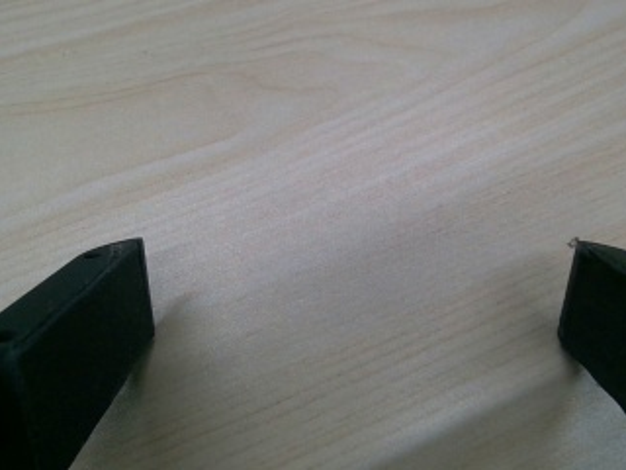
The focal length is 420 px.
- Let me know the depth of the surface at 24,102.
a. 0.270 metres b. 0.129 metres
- b
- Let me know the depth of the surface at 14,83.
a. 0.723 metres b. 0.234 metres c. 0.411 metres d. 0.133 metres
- d
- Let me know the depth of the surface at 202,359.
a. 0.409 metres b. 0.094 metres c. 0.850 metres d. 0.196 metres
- b
